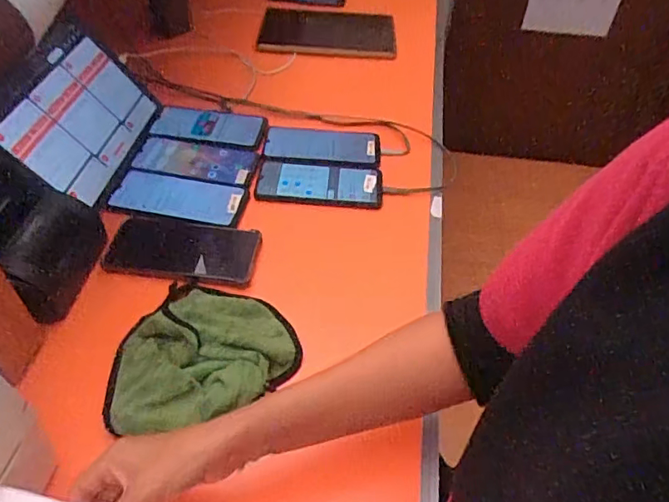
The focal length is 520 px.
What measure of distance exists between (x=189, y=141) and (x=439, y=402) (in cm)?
52.4

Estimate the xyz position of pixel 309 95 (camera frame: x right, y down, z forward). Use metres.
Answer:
(-0.053, -0.332, 1.100)

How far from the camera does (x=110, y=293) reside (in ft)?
1.790

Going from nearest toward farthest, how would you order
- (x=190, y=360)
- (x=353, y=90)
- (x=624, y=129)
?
(x=190, y=360), (x=624, y=129), (x=353, y=90)

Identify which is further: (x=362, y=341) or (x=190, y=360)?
(x=362, y=341)

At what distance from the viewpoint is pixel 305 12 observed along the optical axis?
1122 mm

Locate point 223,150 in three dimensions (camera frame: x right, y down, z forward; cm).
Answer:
(-16.0, -14.4, 74.1)

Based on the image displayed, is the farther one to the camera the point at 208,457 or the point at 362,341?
the point at 362,341

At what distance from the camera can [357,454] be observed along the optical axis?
0.501 meters

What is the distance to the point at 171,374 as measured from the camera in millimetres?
471

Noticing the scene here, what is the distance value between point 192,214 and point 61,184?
0.150m

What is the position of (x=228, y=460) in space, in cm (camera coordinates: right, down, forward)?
(-7.6, 15.0, 37.2)

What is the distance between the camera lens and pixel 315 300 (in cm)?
66.9

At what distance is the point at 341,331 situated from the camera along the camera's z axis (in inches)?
26.53

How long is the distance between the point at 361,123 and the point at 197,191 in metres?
0.271

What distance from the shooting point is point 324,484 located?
1.615 ft

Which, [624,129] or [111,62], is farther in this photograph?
[111,62]

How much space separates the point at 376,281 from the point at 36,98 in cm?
46.5

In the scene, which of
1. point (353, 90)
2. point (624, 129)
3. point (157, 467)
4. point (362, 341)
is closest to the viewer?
point (157, 467)

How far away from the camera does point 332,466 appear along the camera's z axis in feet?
1.626

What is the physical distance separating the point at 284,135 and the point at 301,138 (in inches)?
0.99

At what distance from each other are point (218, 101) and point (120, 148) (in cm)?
17.6

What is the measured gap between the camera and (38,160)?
0.585 meters
